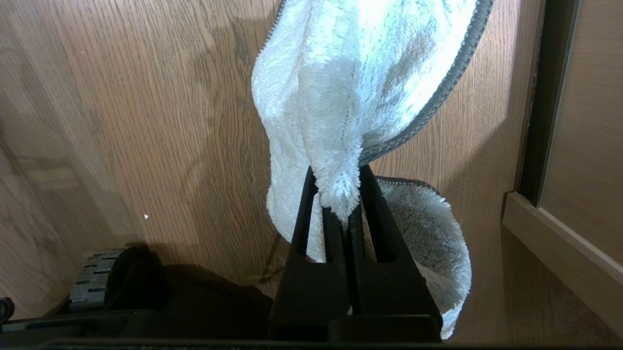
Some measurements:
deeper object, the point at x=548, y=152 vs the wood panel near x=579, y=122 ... The point at x=548, y=152.
